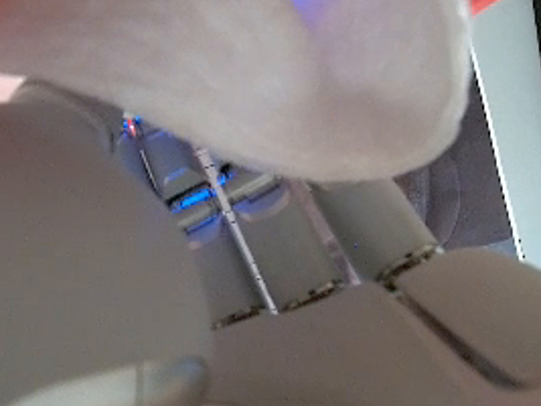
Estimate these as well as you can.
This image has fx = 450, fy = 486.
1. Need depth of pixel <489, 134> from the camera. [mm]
It's roughly 678 mm from the lens.
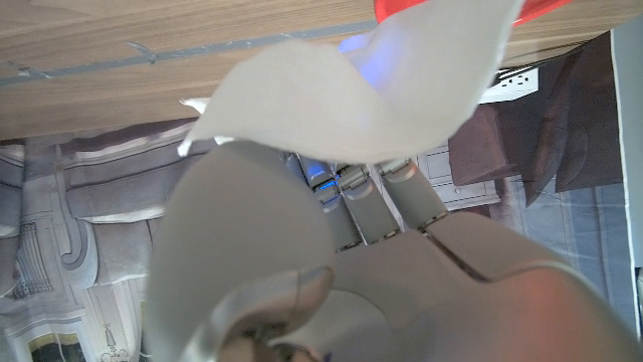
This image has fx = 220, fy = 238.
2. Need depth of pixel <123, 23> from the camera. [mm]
It's roughly 231 mm from the lens.
